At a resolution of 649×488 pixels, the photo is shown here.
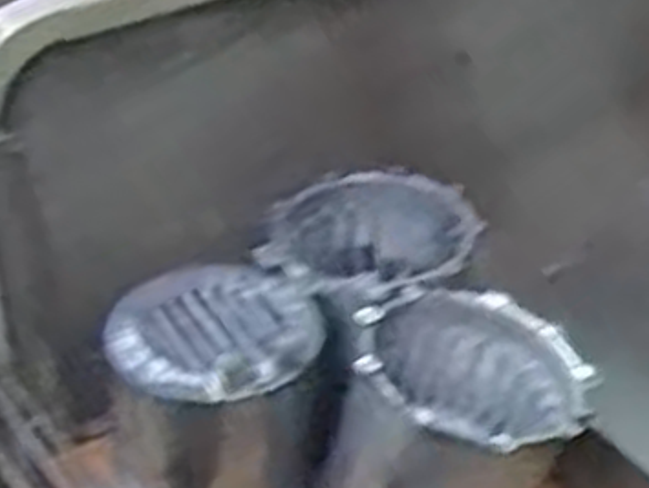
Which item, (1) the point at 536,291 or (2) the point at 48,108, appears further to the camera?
(1) the point at 536,291

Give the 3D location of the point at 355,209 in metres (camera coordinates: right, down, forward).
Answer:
(0.015, -0.017, 0.640)

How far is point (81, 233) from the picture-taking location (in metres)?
0.622

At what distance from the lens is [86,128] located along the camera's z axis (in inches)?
23.21

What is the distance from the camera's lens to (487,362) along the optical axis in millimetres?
575

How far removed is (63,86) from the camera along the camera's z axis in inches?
22.24

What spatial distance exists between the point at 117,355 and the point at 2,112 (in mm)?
110

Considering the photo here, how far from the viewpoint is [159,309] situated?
22.24 inches

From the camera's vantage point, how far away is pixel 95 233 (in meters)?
0.628

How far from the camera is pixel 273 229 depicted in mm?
625

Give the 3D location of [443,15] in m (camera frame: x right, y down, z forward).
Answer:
(0.063, -0.122, 0.690)

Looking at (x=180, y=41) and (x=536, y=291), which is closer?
(x=180, y=41)

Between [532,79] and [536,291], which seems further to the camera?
[532,79]

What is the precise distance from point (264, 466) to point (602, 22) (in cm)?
35.4

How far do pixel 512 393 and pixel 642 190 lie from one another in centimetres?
19.8

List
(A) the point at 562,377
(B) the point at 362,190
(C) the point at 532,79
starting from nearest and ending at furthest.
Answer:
(A) the point at 562,377, (B) the point at 362,190, (C) the point at 532,79

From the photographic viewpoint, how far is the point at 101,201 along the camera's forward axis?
61.9cm

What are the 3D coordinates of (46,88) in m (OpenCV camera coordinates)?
(-0.115, -0.065, 0.557)

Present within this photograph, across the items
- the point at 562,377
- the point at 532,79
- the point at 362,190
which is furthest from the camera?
the point at 532,79

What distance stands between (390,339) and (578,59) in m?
0.290

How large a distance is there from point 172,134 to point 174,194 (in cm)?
3.5

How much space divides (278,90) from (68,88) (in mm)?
113

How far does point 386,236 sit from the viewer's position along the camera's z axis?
2.156 feet
